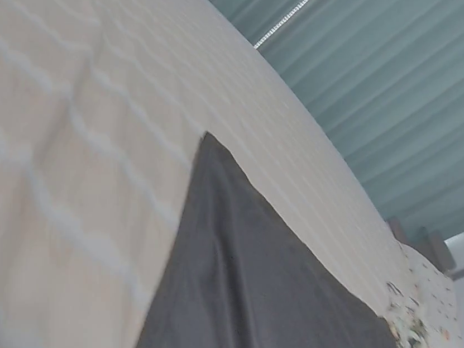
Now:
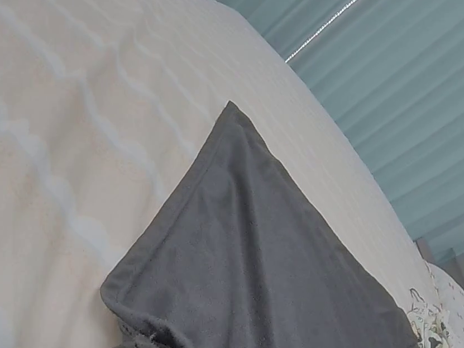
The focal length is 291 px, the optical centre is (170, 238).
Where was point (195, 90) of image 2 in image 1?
[166, 123]
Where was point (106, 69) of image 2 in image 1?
[58, 126]
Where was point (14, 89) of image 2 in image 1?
out of view
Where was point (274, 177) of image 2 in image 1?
[258, 220]
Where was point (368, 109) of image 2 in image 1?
[340, 93]
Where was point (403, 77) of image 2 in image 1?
[376, 59]
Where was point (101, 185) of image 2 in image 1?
[70, 313]
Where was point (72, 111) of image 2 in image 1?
[22, 212]
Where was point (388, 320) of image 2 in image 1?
[372, 338]
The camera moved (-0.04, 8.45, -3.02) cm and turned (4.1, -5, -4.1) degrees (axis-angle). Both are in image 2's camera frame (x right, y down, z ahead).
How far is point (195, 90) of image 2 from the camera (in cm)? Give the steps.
In image 1: (166, 123)
Lens distortion: too large to triangulate
Estimated depth ≈ 34.4 cm
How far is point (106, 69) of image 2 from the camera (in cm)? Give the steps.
In image 1: (58, 126)
Lens distortion: too large to triangulate
Estimated depth ≈ 24.9 cm
